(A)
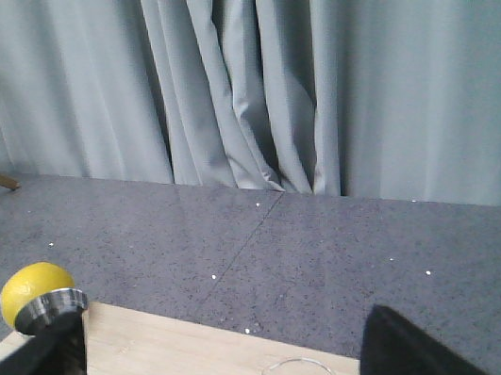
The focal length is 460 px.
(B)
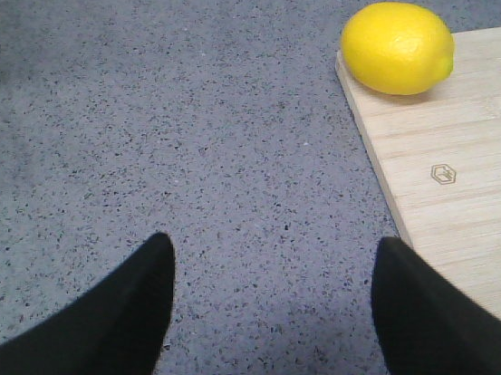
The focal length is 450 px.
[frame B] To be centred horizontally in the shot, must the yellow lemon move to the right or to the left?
left
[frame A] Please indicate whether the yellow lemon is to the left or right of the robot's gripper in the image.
left
